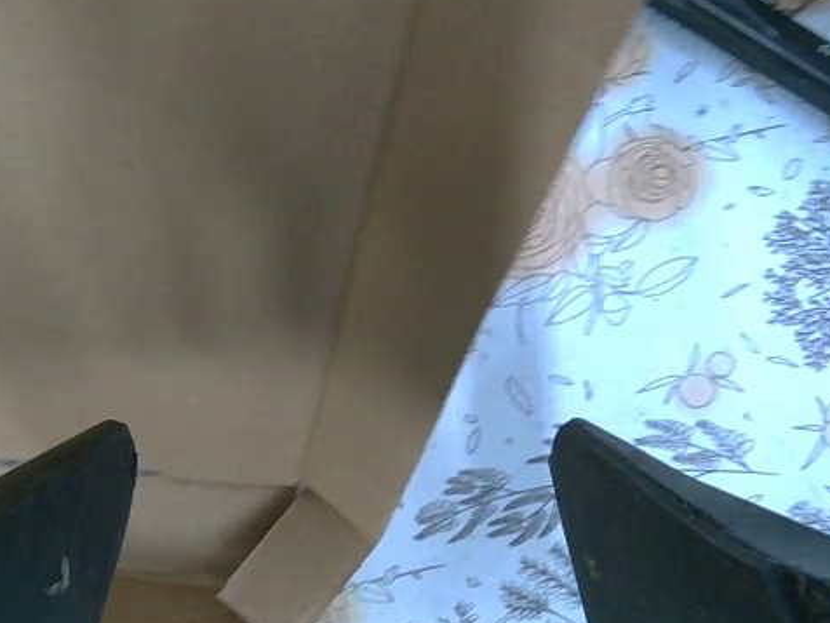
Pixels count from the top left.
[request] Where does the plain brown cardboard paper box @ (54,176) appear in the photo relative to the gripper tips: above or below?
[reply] above
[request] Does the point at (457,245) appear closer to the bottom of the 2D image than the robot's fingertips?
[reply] no
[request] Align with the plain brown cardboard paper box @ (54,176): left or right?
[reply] left
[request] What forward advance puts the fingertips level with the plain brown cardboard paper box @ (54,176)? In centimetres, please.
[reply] around 2.8 centimetres
